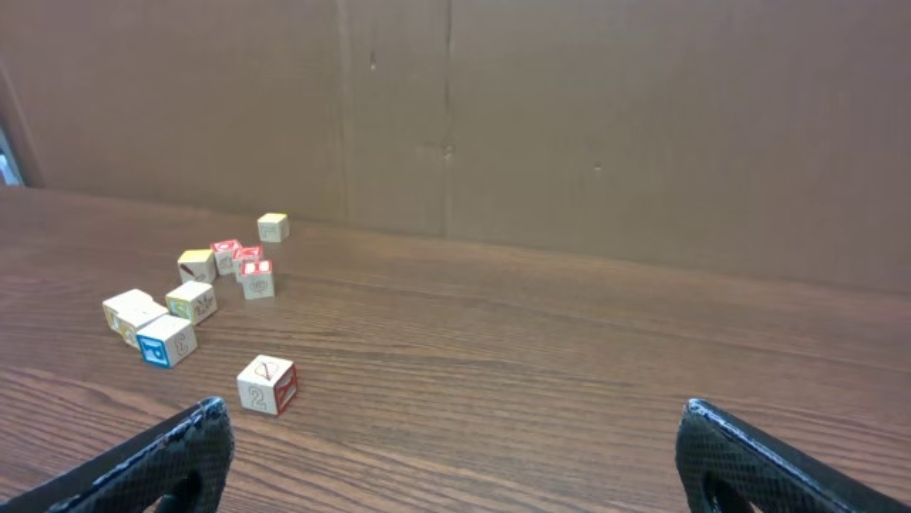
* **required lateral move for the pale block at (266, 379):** left
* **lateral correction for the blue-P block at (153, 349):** left
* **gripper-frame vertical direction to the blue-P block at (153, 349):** down
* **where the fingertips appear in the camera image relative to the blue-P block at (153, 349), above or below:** below
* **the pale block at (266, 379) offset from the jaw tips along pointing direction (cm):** 19.4
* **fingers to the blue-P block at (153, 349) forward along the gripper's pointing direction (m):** 0.241
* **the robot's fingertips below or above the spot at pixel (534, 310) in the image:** below
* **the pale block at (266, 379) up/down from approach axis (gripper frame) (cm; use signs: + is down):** 15.1
